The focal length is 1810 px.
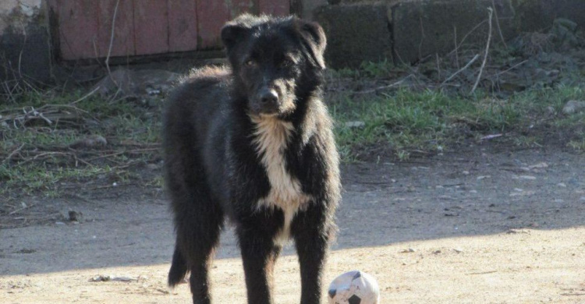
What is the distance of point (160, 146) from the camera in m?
15.1

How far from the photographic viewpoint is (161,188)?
13.7m

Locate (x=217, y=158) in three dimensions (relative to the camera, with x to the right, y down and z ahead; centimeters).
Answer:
(-36, 3, 869)

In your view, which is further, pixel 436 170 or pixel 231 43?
pixel 436 170

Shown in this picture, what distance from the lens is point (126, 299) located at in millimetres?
9164

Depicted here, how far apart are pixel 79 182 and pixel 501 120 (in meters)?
3.99

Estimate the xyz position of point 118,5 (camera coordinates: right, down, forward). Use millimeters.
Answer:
(-1712, -1451, 17812)

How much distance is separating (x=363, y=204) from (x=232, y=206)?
477 cm

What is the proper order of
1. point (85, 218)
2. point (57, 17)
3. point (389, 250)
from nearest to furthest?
point (389, 250) < point (85, 218) < point (57, 17)

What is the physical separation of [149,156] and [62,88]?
279 cm

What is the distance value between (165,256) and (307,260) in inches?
115

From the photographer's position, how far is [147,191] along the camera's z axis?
13.7 m

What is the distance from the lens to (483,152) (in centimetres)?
1498

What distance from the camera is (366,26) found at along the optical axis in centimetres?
1823

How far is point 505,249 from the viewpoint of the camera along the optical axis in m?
10.4

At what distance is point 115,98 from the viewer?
677 inches

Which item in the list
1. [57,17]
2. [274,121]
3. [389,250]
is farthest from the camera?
[57,17]

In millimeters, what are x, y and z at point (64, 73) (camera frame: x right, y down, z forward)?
(-2227, -765, 17625)

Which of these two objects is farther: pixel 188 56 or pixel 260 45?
pixel 188 56

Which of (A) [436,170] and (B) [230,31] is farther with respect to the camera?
(A) [436,170]

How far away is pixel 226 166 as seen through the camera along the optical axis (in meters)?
8.43

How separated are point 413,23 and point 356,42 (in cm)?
60

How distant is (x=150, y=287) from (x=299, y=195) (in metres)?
1.86
